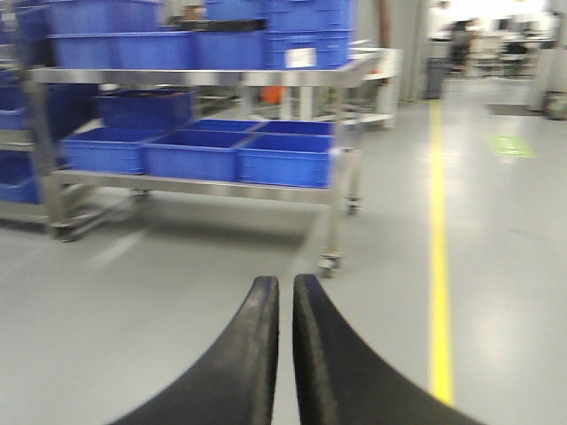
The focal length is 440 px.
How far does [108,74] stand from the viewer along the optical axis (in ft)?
6.404

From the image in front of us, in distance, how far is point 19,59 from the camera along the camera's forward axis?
207.2 cm

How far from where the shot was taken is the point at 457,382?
117.3 centimetres

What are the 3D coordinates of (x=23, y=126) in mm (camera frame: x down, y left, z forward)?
(-362, 1302, 2215)

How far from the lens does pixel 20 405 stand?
51.32 inches

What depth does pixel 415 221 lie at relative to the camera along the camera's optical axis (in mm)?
2480

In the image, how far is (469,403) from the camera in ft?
3.657

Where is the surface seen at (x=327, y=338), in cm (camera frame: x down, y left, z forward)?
(2.7, -0.8, 8.4)

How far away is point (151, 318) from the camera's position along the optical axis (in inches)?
66.72

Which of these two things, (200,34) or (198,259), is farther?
(198,259)

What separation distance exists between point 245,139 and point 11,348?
1.259 m

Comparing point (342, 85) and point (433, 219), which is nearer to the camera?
point (342, 85)

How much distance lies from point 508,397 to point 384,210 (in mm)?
1578

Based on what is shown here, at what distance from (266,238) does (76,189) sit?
3.607 feet

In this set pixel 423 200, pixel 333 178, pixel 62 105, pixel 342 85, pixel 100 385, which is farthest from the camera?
pixel 423 200

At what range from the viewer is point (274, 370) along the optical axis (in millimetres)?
80

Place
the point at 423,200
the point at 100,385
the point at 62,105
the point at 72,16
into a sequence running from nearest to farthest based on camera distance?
1. the point at 100,385
2. the point at 72,16
3. the point at 62,105
4. the point at 423,200

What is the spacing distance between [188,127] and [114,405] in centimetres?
160.2

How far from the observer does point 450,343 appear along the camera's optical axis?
4.325ft

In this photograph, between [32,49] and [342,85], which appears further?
[32,49]

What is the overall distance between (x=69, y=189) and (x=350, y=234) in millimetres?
1547

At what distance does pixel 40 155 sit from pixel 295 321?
2461 mm

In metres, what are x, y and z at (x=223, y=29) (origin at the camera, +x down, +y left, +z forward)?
(-0.728, 0.256, 1.896)
